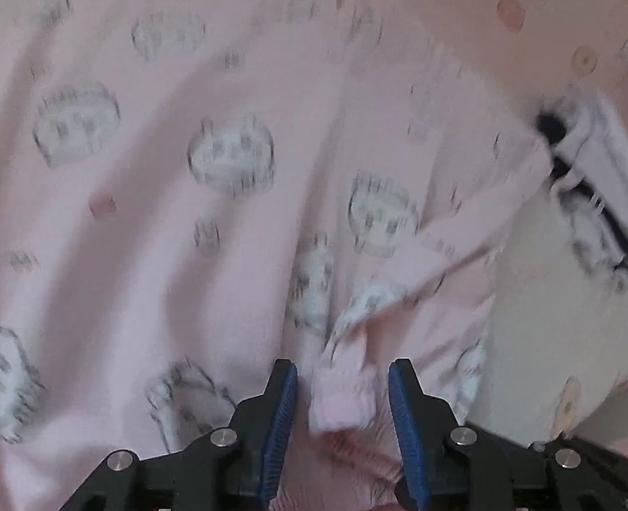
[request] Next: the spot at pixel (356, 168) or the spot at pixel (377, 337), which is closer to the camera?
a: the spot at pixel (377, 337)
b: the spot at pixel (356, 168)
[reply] a: the spot at pixel (377, 337)
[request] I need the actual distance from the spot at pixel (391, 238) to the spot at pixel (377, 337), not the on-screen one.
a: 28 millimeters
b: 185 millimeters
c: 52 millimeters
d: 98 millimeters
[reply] c: 52 millimeters
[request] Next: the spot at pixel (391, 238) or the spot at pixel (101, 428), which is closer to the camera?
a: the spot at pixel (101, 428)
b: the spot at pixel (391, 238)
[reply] a: the spot at pixel (101, 428)
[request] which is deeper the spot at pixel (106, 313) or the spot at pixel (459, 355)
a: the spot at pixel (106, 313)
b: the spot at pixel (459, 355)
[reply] b: the spot at pixel (459, 355)
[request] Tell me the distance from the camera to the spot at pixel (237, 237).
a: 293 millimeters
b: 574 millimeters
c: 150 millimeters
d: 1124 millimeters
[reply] c: 150 millimeters
